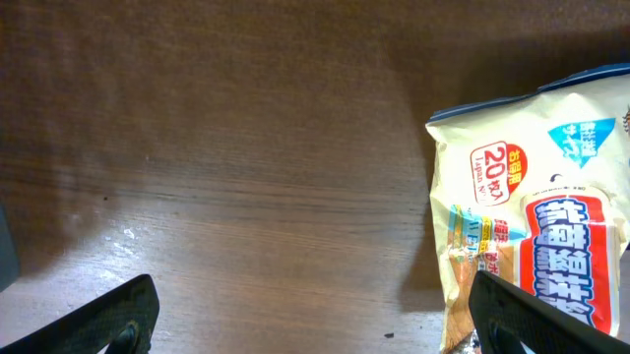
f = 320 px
Operator: what sideways move puts the gripper in line with the snack bag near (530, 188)? Report lengths in cm. Leave out the unit. Count right as positive.
Robot: 12.9
